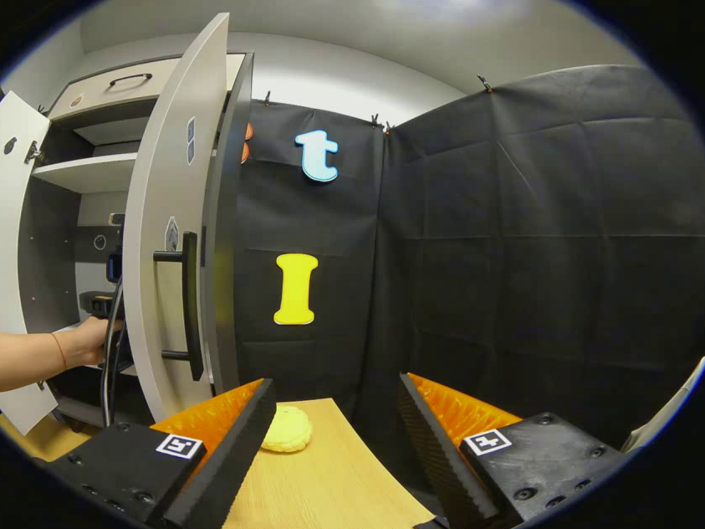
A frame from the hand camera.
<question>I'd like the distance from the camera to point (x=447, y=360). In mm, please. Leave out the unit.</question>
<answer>830</answer>
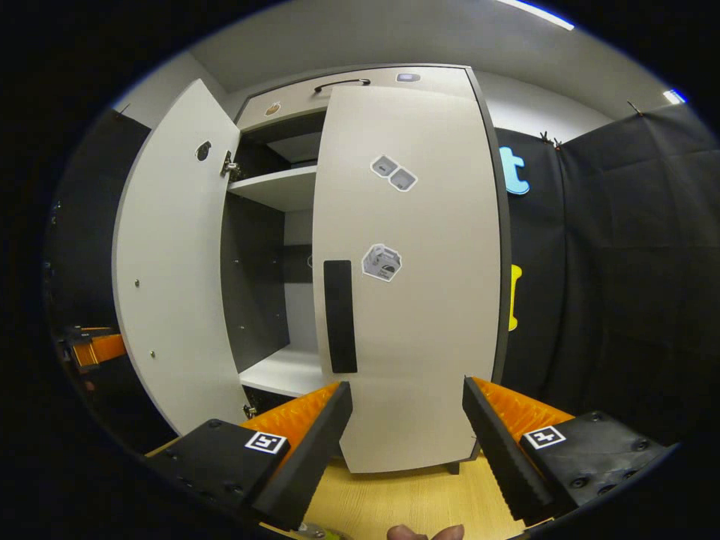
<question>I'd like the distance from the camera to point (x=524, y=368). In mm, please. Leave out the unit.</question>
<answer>847</answer>
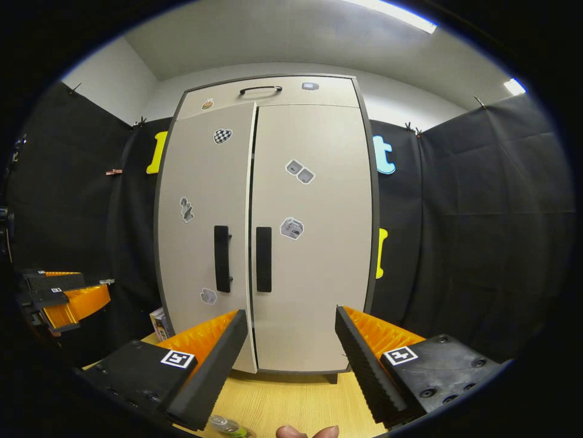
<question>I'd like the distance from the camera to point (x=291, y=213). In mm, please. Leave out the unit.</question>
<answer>357</answer>
